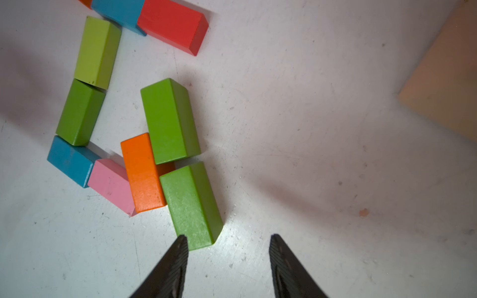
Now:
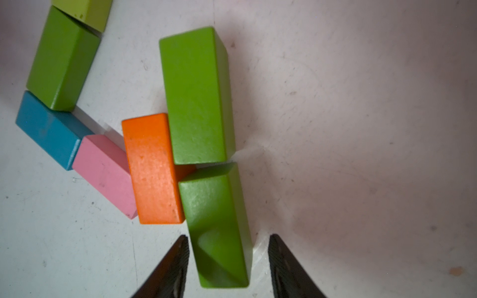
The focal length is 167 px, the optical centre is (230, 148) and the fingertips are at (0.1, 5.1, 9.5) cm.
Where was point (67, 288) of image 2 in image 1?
[83, 295]
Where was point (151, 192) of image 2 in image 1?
[142, 187]
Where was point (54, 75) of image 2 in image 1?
[75, 122]
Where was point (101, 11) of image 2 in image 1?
[105, 76]
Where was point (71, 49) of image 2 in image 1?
[86, 103]
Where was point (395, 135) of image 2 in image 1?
[299, 124]
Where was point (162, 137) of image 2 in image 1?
[146, 148]
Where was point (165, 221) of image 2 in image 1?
[153, 207]
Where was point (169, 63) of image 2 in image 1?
[147, 102]
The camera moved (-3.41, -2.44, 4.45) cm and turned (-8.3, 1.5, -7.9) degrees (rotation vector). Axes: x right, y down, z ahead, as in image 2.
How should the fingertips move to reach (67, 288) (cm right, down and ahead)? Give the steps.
Same point in image 1: (83, 295)
Lens distortion: small
With the camera's turn undone = (83, 295) rotated by (8.3, -1.5, 7.9) degrees = (74, 240)
Disparity in y = 240 - 288 = -48 px
Pixels from centre = 240 - 148 = 92 px
Depth = (focal length * move down - pixels from centre * move ahead) / disparity = (167 * (-2.44) - 92 * 4.45) / (-48) = (-407.48 - 409.4) / (-48) = -816.88 / (-48) = 17.0 cm
Right of the camera ~ -16.6 cm
Down from the camera ~ 13.3 cm
Offset = (right, down, depth) - fingertips = (-16.6, 13.3, 17.0) - (0.1, 5.1, 9.5) = (-16.7, 8.2, 7.5) cm
Between the fingers? no
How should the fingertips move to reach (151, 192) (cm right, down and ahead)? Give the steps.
Same point in image 1: (142, 187)
Lens distortion: small
With the camera's turn undone = (142, 187) rotated by (8.3, -1.5, 7.9) degrees = (135, 150)
Disparity in y = 150 - 192 = -42 px
Pixels from centre = 150 - 148 = 2 px
Depth = (focal length * move down - pixels from centre * move ahead) / disparity = (167 * (-2.44) - 2 * 4.45) / (-42) = (-407.48 - 8.9) / (-42) = -416.38 / (-42) = 9.9 cm
Right of the camera ~ -4.7 cm
Down from the camera ~ 2.4 cm
Offset = (right, down, depth) - fingertips = (-4.7, 2.4, 9.9) - (0.1, 5.1, 9.5) = (-4.8, -2.7, 0.4) cm
Between the fingers? no
